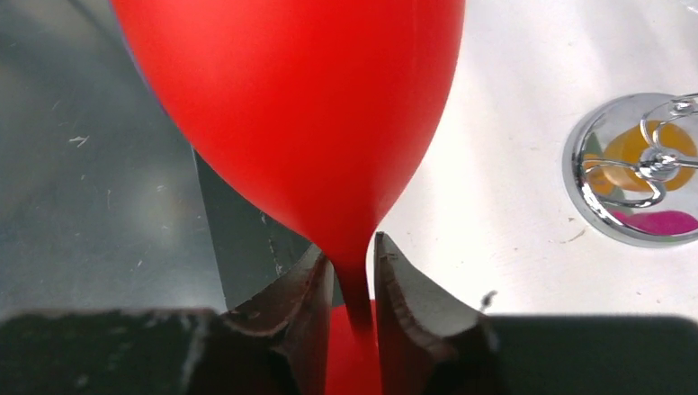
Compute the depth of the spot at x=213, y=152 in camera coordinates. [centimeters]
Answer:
About 9.4 cm from the camera.
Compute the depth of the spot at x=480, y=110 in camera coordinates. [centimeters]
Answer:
About 40.5 cm from the camera.
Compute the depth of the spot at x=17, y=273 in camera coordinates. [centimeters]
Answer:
About 48.9 cm from the camera.
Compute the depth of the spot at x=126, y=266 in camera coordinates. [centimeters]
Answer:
About 45.8 cm from the camera.
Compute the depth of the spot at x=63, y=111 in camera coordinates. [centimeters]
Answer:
About 51.9 cm from the camera.
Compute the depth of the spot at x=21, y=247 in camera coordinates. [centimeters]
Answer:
About 49.5 cm from the camera.
